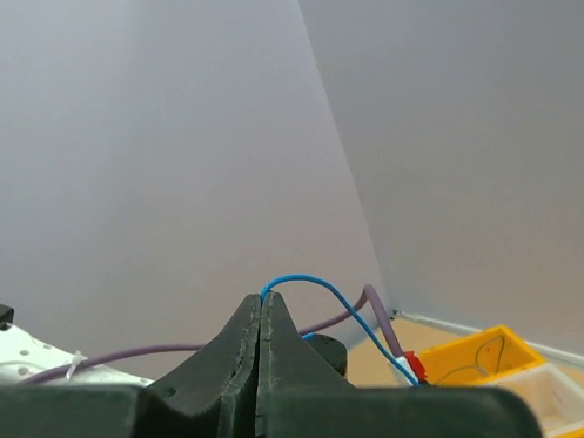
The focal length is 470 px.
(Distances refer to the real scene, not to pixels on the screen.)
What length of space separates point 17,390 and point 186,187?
78.9 centimetres

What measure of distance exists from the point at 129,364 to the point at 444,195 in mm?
619

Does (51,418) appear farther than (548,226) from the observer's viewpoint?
No

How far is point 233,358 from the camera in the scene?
9.0cm

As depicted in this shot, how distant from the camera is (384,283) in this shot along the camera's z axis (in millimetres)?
1067

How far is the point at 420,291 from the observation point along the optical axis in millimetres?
984

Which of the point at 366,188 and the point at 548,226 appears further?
the point at 366,188

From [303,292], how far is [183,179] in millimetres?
336

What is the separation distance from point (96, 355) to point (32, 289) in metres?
0.148

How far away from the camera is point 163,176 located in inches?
30.77

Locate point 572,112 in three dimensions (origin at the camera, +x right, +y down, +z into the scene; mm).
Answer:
(361, -137, 609)

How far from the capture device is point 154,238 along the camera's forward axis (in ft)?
2.555

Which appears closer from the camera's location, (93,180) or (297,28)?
(93,180)

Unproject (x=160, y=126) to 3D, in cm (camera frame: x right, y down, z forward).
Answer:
(-21.9, -15.3, 77.3)

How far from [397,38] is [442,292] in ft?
1.607

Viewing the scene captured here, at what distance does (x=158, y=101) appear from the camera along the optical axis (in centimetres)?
76.9

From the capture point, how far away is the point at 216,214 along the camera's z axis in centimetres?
83.7

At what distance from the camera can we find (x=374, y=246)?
3.414ft

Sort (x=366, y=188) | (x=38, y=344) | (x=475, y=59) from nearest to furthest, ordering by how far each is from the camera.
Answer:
(x=38, y=344) → (x=475, y=59) → (x=366, y=188)

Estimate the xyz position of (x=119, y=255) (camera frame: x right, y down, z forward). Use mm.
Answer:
(-283, 60, 750)

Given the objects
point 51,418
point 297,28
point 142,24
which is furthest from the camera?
point 297,28

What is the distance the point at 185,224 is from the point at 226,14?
37.4 cm

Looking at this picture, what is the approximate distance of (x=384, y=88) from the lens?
83.1cm
